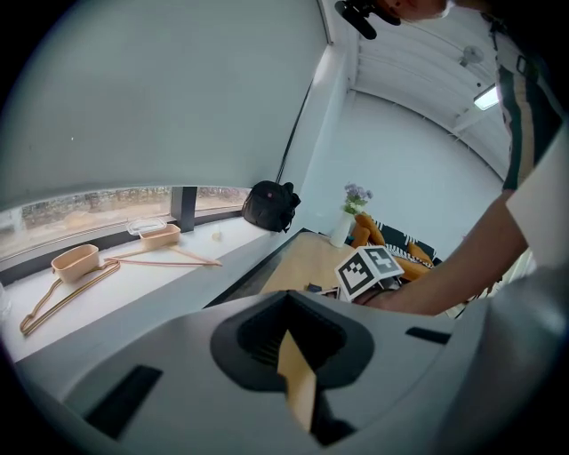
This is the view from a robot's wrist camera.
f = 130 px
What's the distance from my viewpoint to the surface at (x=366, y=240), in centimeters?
About 155.0 centimeters from the camera.
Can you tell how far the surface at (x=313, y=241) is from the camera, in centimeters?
It's 86.2 centimeters away.
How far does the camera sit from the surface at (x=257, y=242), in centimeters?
Looks like 85.1 centimeters.
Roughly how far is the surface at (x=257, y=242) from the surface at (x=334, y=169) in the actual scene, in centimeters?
I get 190.9 centimeters.
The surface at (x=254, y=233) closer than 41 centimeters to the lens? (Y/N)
N
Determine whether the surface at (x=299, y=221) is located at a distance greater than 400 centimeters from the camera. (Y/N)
N
